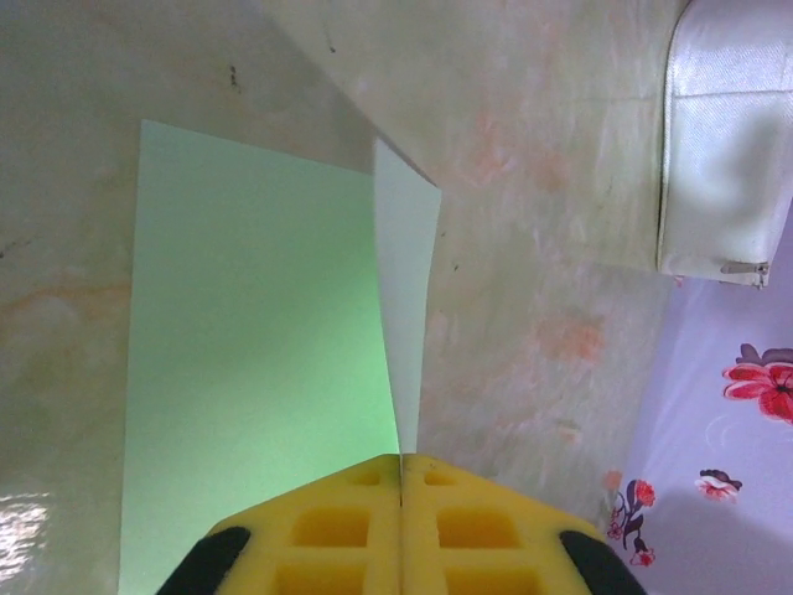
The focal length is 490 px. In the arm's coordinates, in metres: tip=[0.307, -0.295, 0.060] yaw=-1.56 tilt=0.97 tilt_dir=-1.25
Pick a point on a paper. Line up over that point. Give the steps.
Paper: at (257, 396)
Spot straight below the gripper: (256, 388)
Offset right in the image ~ 0.000 m
Offset up in the image ~ -0.002 m
Image right, in the arm's axes = (cos(yaw), sin(yaw)) = (cos(-1.56), sin(-1.56)) = (0.011, -1.000)
Image up, in the arm's axes = (-sin(yaw), cos(yaw)) = (1.000, 0.011)
Move = offset right * image right + offset up * image up = 0.000 * (0.011, -1.000) + (-0.002) * (1.000, 0.011) = (-0.002, 0.000) m
Target = tip + move = (0.307, -0.295) + (-0.002, 0.000) = (0.305, -0.295) m
Distance to move = sqrt((-0.002)**2 + 0.000**2) = 0.002 m
Already lined up (within 0.02 m)? 0.002 < 0.02, so yes
